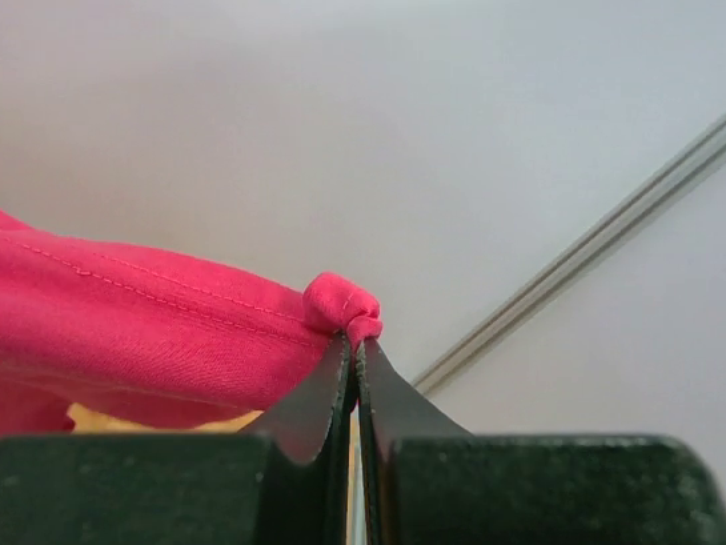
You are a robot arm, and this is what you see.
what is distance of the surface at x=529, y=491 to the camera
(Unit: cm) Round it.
About 3 cm
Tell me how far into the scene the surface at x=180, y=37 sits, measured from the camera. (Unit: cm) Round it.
About 53 cm
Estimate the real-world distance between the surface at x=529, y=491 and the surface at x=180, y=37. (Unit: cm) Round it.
About 59 cm
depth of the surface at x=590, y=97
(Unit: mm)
About 543 mm
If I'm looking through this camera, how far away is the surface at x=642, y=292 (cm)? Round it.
About 56 cm
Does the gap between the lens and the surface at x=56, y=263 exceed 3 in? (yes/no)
Yes
